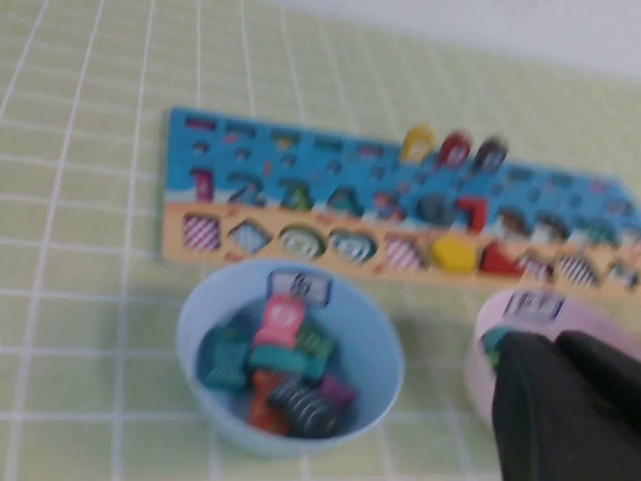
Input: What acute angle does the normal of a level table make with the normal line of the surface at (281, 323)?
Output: 1 deg.
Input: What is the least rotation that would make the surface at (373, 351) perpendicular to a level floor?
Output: 12 deg.
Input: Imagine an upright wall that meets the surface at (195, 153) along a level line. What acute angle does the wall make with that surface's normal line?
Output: 1 deg.
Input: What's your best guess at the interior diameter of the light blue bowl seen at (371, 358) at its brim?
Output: 4.4 inches.
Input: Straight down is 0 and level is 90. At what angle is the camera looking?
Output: 48 deg.
